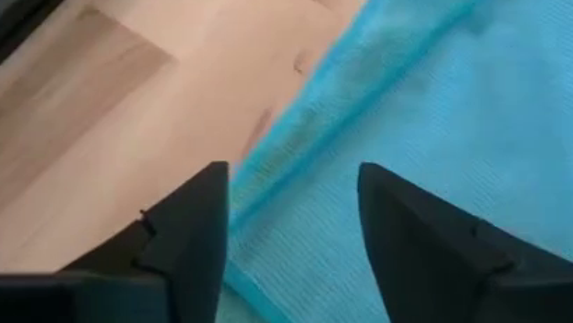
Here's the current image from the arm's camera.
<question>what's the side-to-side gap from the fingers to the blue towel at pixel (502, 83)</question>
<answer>It's 9.2 centimetres right.</answer>
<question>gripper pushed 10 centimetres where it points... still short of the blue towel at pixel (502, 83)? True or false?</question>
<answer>false</answer>
